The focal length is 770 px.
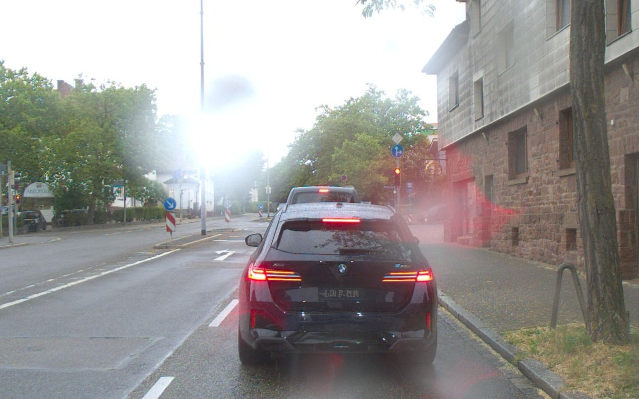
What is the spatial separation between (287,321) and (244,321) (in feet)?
1.19

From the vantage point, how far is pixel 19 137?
54.6m

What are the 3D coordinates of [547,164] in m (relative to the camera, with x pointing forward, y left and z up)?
(17.28, -5.14, 0.75)

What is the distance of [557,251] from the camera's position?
16.4m

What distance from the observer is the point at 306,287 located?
656 centimetres

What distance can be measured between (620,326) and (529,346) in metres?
1.12

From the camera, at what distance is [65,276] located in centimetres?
1601

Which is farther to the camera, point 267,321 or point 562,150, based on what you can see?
point 562,150

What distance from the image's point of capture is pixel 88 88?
2321 inches

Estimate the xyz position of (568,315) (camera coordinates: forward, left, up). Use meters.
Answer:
(9.61, -3.14, -1.39)

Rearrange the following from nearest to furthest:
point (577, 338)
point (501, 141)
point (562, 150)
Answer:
point (577, 338) → point (562, 150) → point (501, 141)

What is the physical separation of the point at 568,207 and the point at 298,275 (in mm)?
10800

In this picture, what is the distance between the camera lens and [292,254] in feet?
21.8

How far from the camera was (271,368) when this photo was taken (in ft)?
21.3

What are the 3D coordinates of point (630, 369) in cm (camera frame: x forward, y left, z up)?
(616, -252, -131)

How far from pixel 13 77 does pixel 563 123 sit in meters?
50.2

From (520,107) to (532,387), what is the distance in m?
12.8

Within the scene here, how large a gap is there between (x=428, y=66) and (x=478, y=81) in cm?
534

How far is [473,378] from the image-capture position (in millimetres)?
6484

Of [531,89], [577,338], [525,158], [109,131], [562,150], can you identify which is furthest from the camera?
[109,131]

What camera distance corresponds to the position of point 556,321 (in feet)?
27.7

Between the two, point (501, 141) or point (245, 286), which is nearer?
point (245, 286)
